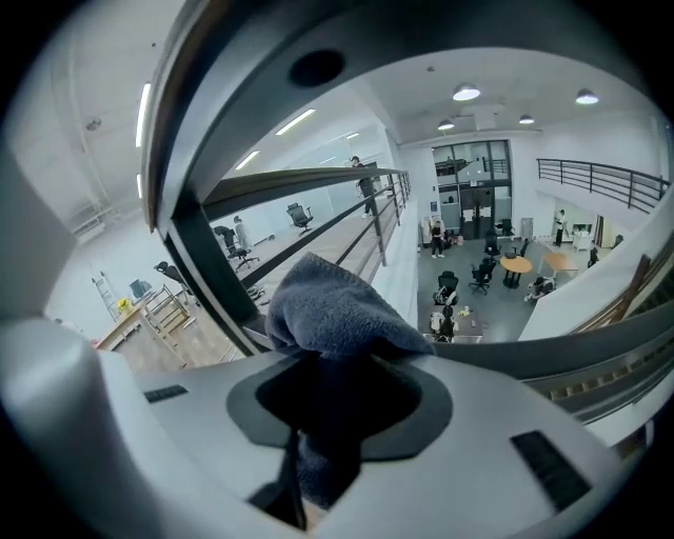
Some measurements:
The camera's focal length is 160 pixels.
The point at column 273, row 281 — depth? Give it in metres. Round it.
2.5 m
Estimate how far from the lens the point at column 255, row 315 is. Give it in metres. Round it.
0.2 m
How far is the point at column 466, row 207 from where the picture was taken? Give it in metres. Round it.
6.2 m
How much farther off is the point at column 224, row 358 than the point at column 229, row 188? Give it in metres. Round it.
0.9 m
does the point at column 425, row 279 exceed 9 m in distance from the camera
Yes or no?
no
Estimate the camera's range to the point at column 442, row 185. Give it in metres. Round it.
6.3 m
